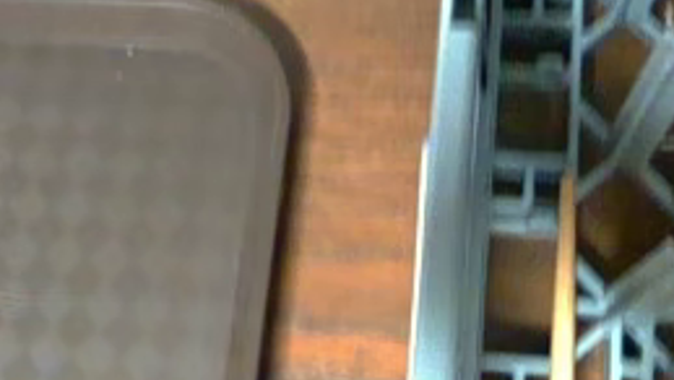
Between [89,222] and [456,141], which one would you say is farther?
[89,222]

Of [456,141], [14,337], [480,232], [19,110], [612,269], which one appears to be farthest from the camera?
[19,110]

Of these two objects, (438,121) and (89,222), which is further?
(89,222)

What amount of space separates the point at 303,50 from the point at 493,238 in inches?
4.00

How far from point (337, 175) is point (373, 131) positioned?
0.069 feet

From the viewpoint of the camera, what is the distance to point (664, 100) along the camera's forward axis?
223mm

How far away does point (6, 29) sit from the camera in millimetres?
334

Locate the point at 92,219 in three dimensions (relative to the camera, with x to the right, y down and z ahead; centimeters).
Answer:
(-8.9, 1.1, 31.0)

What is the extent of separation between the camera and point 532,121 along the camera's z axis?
11.33 inches

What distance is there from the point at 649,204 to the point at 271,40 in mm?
149

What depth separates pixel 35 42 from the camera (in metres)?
0.334

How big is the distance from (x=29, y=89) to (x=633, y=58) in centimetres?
22.4

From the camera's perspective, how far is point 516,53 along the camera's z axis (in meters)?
0.294

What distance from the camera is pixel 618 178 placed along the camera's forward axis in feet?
0.936

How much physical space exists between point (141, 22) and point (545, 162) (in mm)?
158

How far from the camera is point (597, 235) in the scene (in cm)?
28.1

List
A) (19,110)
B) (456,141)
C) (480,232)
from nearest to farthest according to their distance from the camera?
(456,141)
(480,232)
(19,110)

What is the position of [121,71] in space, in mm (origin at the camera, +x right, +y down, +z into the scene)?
(-82, -45, 326)

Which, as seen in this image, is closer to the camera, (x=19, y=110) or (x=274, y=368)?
(x=274, y=368)

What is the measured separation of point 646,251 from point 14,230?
22.5 cm

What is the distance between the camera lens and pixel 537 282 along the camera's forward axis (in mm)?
276

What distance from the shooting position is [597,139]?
278 millimetres

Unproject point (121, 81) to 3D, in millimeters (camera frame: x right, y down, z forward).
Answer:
(-82, -40, 324)
